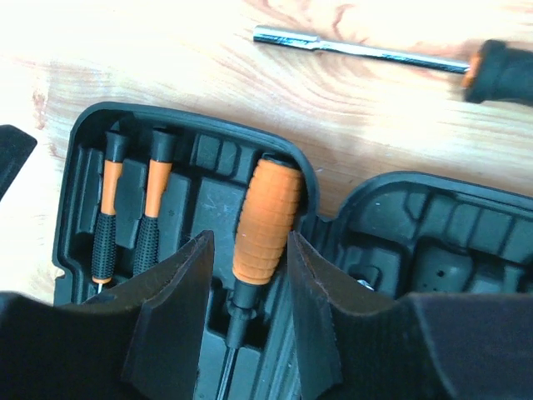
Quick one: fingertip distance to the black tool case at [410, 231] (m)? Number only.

0.080

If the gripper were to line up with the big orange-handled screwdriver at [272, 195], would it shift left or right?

right

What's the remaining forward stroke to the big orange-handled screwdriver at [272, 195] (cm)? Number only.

1.7

